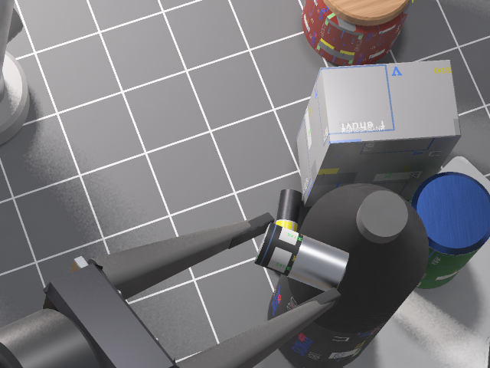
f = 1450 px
- I want the one farther from the camera, pixel [63, 1] or the battery near [302, 257].
A. the battery near [302, 257]
B. pixel [63, 1]
- B
- I want the one farther from the camera, pixel [415, 198] or the bottle near [367, 277].
A. pixel [415, 198]
B. the bottle near [367, 277]
- A
- Work out how far the can near [451, 223] is from the camera's viewpoint.
A. 1.099 m
B. 1.544 m
- A
- Estimate the camera's range to pixel [181, 123].
A. 1.238 m
B. 0.607 m
C. 2.522 m
- A
